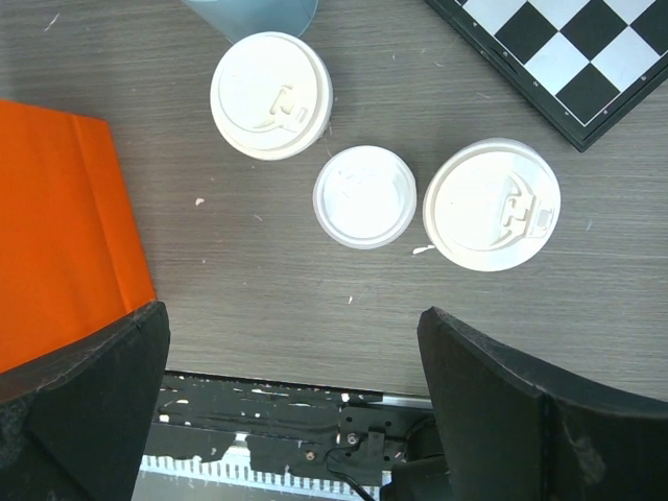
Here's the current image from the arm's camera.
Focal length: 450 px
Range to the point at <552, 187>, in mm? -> Roughly 302 mm from the viewpoint.
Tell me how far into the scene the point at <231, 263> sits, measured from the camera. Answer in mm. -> Roughly 468 mm.
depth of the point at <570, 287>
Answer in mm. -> Estimated at 432 mm.
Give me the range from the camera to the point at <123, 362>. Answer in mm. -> I'd say 106 mm.
